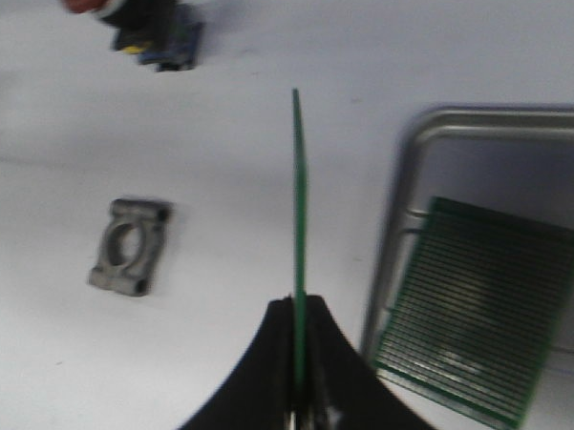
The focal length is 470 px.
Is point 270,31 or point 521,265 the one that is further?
point 270,31

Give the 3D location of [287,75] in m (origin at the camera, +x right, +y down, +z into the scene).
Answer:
(0.001, -0.071, 0.237)

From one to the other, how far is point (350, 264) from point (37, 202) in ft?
0.719

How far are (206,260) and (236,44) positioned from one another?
0.390 feet

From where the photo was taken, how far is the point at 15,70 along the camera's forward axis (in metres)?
0.347

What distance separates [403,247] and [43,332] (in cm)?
22.2

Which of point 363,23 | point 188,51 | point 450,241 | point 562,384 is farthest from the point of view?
point 188,51

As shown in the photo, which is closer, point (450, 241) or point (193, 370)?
point (450, 241)

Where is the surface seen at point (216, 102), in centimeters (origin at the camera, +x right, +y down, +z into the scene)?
(-3.9, -6.2, 25.6)

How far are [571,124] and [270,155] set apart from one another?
12.9cm

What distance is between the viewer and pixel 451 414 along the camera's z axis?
0.579 ft

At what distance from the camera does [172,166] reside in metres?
0.262

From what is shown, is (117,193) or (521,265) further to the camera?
(117,193)

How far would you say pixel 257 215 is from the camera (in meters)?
0.232

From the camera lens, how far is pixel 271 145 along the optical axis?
23.5 centimetres

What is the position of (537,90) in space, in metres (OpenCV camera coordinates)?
(0.097, -0.048, 0.179)

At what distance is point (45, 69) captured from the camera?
33.1 centimetres

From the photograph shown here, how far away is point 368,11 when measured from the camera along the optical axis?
221mm

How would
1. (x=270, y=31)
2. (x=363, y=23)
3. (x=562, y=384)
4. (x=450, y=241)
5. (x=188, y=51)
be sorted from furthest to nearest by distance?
1. (x=188, y=51)
2. (x=270, y=31)
3. (x=363, y=23)
4. (x=450, y=241)
5. (x=562, y=384)

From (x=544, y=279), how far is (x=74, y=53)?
31.0cm

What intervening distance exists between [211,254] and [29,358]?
14.2 centimetres

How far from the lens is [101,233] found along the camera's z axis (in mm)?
278

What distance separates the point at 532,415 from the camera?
0.164 meters
